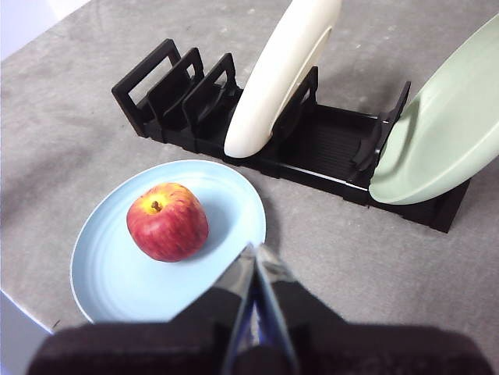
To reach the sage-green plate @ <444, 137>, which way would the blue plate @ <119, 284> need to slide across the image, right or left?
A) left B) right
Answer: B
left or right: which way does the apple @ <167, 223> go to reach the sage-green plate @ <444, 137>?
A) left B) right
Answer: B
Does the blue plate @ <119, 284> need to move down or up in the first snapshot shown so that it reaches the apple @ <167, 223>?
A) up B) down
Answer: A
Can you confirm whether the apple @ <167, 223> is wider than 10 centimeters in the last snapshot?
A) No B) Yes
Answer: A
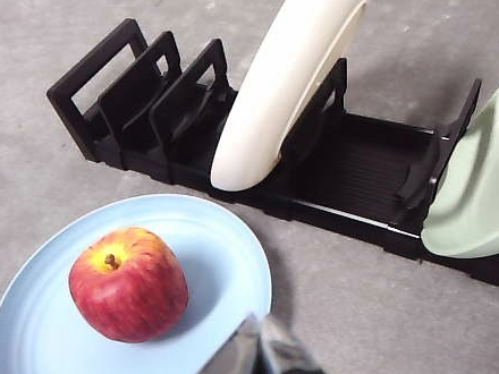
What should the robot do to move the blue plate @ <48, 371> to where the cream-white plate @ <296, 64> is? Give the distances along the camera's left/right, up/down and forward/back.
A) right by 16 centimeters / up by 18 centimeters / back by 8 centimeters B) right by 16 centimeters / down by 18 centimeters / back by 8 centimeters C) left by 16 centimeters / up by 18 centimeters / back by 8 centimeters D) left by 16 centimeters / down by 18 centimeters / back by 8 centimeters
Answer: A
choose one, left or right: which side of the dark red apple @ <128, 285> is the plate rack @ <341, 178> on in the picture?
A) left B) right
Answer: B
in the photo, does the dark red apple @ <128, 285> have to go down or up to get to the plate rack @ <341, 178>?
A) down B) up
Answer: B
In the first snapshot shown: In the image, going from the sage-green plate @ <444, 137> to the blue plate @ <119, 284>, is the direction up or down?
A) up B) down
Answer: B
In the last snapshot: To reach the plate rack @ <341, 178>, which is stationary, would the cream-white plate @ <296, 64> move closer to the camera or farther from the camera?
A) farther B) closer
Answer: A
